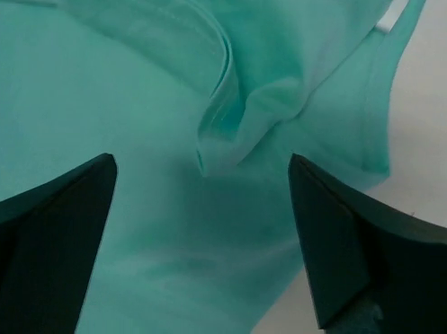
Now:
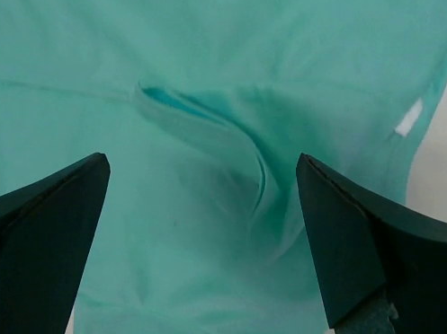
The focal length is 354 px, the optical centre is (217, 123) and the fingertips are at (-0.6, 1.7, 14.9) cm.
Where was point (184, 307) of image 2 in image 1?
[126, 261]
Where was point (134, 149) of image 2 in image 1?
[60, 61]
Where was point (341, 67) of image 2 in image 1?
out of view
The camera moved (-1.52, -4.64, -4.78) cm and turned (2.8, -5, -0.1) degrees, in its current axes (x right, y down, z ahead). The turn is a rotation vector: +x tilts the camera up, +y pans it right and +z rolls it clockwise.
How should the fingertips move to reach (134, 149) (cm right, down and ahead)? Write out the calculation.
Match in image 1: (60, 61)
Lens distortion: small
Without the rotation = (60, 61) rotated by (-2.8, 5, 0.1) degrees = (97, 80)
Parallax in y = 80 - 149 = -69 px
Pixels from centre = 80 - 123 = -43 px
Depth = (focal length * move down - pixels from centre * move ahead) / parallax = (354 * (-4.64) - (-43) * (-4.78)) / (-69) = (-1642.56 - 205.54) / (-69) = -1848.1 / (-69) = 26.8 cm
Right of the camera = (x - centre x) * depth / focal length = (134 - 217) * 26.8 / 354 = -6.3 cm
Down from the camera = (y - centre y) * depth / focal length = (149 - 123) * 26.8 / 354 = 2.0 cm
Offset = (right, down, depth) - fingertips = (-6.3, 2.0, 26.8) - (-0.6, 1.7, 14.9) = (-5.7, 0.3, 11.9) cm
Between the fingers? no
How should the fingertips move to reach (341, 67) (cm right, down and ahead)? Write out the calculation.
Match in image 1: out of view, so can't triangulate
Estimated depth ~ 22.6 cm
Right of the camera = (x - centre x) * depth / focal length = (341 - 217) * 22.6 / 354 = 7.9 cm
Down from the camera = (y - centre y) * depth / focal length = (67 - 123) * 22.6 / 354 = -3.6 cm
Offset = (right, down, depth) - fingertips = (7.9, -3.6, 22.6) - (-0.6, 1.7, 14.9) = (8.5, -5.3, 7.7) cm
Between the fingers? no
